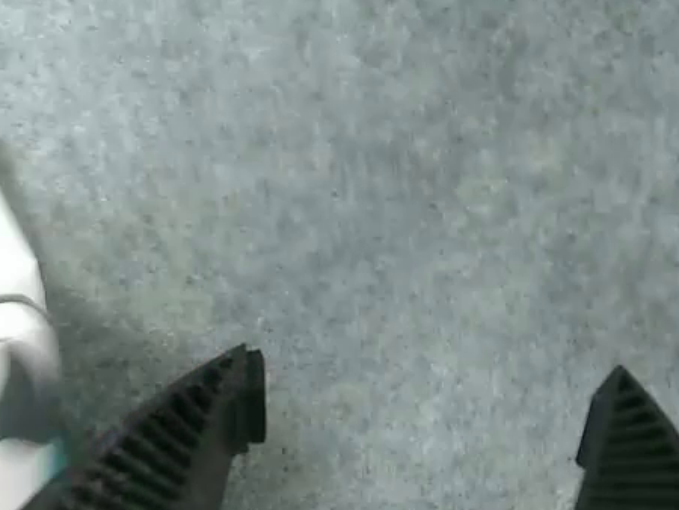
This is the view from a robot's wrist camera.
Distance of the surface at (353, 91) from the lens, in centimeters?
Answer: Close to 19.9 cm.
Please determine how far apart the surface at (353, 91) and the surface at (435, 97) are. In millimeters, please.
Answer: roughly 23 mm
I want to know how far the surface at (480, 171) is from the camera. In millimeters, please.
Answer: Roughly 204 mm.
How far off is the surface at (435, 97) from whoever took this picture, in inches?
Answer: Looks like 7.8 in.
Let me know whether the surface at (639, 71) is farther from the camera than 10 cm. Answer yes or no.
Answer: Yes
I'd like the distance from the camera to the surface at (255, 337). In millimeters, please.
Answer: The depth is 216 mm.
